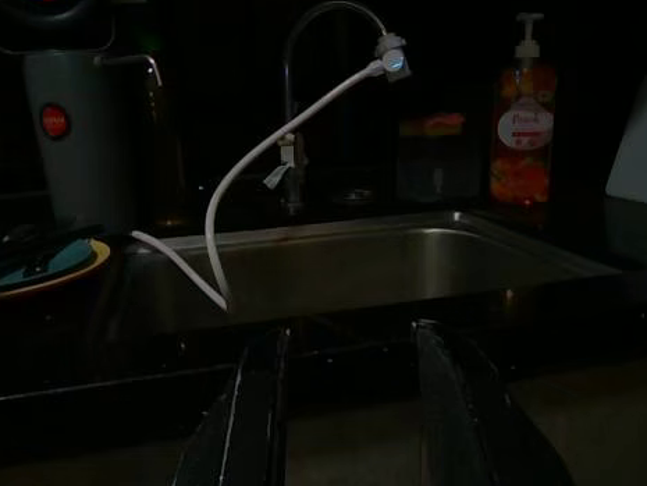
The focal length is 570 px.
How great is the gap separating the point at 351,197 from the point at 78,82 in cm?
43.4

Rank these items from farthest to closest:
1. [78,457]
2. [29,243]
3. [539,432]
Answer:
[29,243] → [78,457] → [539,432]

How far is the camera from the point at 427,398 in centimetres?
10.0

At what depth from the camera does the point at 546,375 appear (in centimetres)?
47.5

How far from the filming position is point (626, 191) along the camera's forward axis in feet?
2.855

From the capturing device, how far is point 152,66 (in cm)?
72.7

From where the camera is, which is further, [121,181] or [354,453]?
[121,181]

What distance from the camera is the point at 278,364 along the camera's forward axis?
9.1 cm

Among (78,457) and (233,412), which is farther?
(78,457)

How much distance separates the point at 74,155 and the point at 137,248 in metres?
0.148

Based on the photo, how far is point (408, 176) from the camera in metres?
0.928

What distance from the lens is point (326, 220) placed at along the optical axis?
0.862m

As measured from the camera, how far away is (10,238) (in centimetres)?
60.7

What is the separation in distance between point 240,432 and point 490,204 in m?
0.871

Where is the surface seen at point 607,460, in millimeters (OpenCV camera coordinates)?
(267, 205, 526)

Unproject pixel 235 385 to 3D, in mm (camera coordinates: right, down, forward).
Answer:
(-14, 22, 86)

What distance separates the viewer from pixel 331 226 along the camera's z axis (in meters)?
0.860

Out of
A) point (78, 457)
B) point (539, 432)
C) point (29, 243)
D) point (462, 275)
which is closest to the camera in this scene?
point (539, 432)

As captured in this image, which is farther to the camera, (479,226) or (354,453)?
(479,226)

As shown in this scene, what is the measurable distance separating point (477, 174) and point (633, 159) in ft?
0.756

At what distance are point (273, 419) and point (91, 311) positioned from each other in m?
0.459

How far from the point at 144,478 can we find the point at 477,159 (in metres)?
0.725

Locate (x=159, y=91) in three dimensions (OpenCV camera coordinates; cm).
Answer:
(-22.6, -20.8, 77.3)
